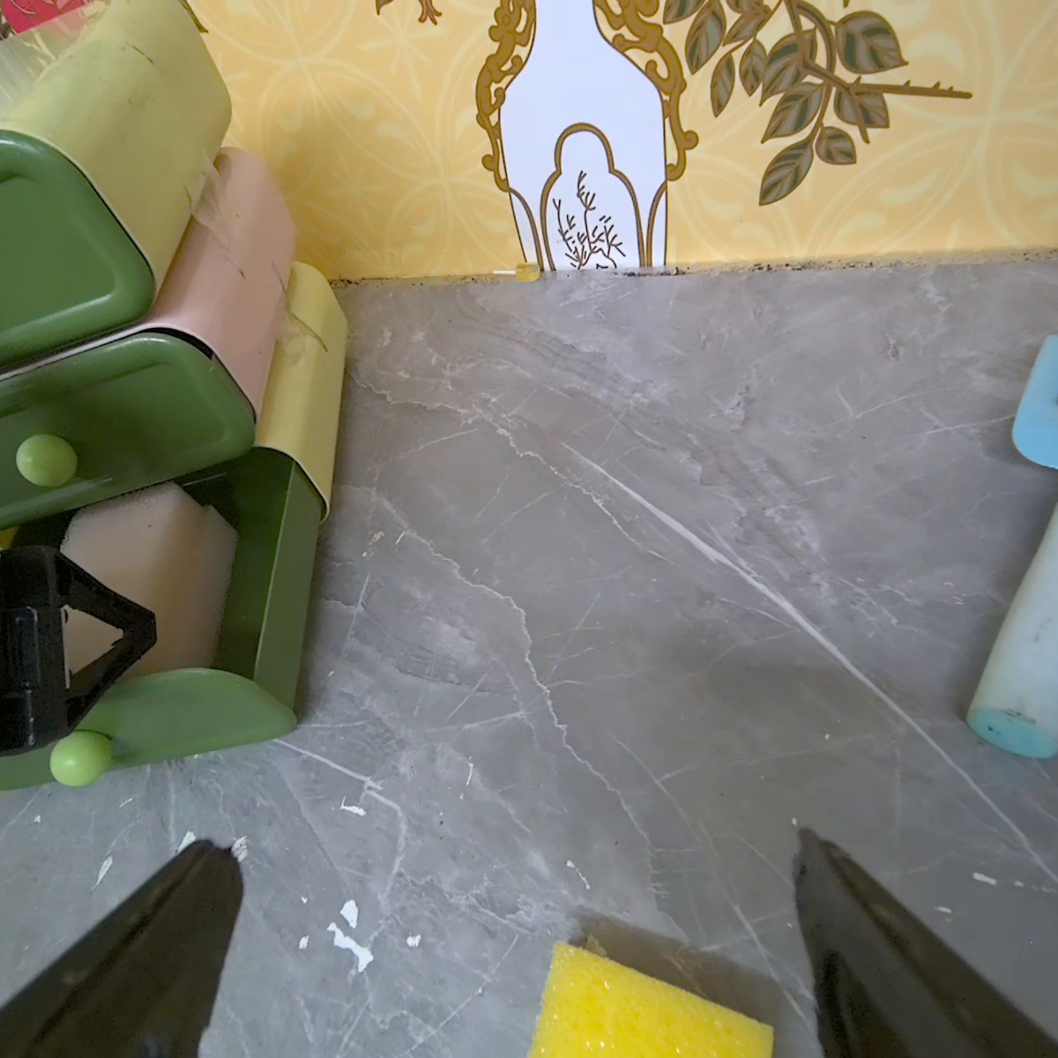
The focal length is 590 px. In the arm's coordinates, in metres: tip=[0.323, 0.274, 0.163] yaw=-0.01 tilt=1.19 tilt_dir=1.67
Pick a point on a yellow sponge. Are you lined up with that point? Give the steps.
Yellow sponge: pixel (611, 1011)
Spot straight below the gripper: (613, 981)
Gap right in the picture: about -0.002 m
Gap up in the picture: about -0.008 m
Picture right, in the arm's axes = (cos(yaw), sin(yaw)) = (cos(-0.01), sin(-0.01)) = (1.000, -0.010)
Picture up, in the arm's axes = (-sin(yaw), cos(yaw)) = (0.010, 1.000)
Move = gap right * picture right + gap up * picture up = -0.002 * (1.000, -0.010) + (-0.008) * (0.010, 1.000) = (-0.002, -0.008) m
New position = tip + move = (0.323, 0.274) + (-0.002, -0.008) = (0.321, 0.266) m
Length of the move = sqrt((-0.002)^2 + (-0.008)^2) = 0.008 m
Lined up (within 0.02 m)? 0.008 < 0.02, so yes
